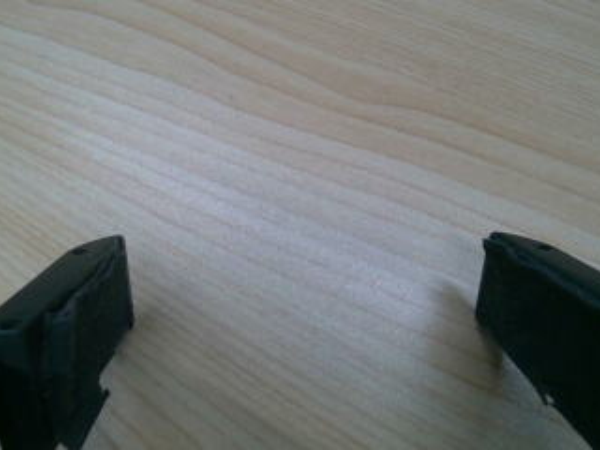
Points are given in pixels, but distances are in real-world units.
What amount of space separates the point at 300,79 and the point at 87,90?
0.257ft

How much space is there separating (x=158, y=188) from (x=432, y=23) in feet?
0.411

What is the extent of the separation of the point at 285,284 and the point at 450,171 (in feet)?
0.216

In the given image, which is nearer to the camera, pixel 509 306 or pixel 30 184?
pixel 509 306

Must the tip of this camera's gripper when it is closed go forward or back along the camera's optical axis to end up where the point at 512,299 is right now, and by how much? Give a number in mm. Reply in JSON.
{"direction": "back", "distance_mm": 27}

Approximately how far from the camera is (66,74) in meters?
0.146

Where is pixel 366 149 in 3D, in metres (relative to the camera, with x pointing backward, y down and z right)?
(-0.138, -0.025, 0.022)

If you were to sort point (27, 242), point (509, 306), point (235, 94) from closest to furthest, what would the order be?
point (509, 306) < point (27, 242) < point (235, 94)

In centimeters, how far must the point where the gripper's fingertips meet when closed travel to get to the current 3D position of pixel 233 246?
2.1

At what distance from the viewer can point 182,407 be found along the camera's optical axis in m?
0.097

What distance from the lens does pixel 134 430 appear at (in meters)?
0.093

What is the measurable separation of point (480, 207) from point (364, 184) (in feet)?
0.118

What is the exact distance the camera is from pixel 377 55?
6.14 inches

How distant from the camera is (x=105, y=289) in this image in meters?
0.072

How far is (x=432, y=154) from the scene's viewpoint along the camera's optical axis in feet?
0.453

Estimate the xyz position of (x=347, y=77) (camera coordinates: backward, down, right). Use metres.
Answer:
(-0.152, -0.055, 0.017)

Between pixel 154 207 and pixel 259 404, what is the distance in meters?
0.065

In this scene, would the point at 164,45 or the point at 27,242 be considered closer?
the point at 27,242

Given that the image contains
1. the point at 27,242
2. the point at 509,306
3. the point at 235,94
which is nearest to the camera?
the point at 509,306

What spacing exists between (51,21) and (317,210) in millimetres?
135

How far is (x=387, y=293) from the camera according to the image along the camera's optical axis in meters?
0.116

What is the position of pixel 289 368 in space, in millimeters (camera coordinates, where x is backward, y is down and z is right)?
(-103, 36, -3)

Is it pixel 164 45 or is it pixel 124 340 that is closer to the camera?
pixel 124 340

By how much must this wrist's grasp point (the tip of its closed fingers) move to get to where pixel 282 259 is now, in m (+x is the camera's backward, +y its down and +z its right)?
(-0.005, 0.004, -0.006)

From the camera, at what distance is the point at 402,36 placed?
0.161 meters

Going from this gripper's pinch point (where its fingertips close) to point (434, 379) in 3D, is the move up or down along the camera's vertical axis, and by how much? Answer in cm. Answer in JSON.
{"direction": "down", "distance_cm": 3.3}

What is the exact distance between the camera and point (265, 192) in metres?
0.128
